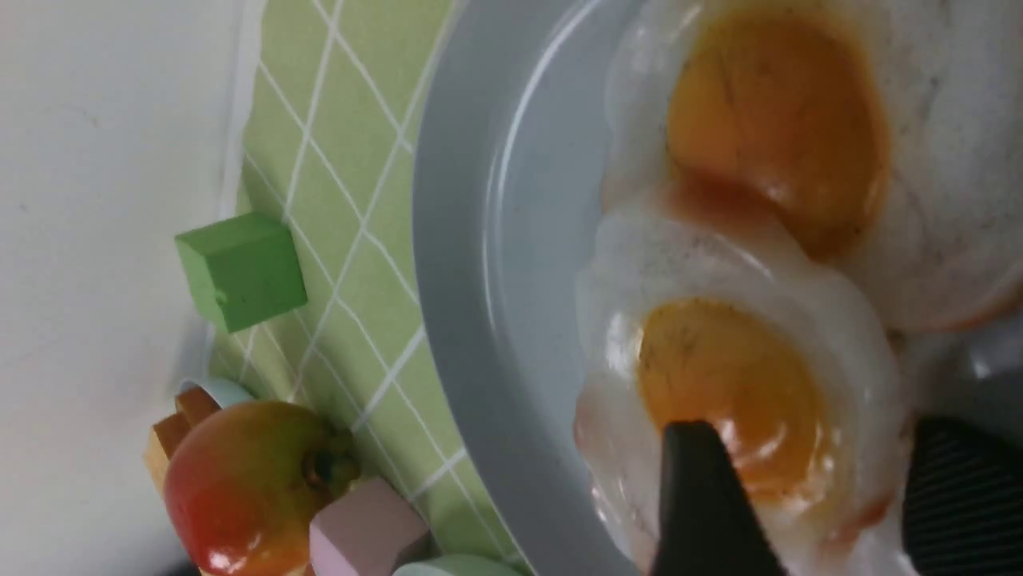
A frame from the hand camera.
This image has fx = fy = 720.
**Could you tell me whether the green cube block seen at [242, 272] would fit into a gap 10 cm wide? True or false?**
true

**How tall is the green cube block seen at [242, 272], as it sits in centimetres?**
~3.5 cm

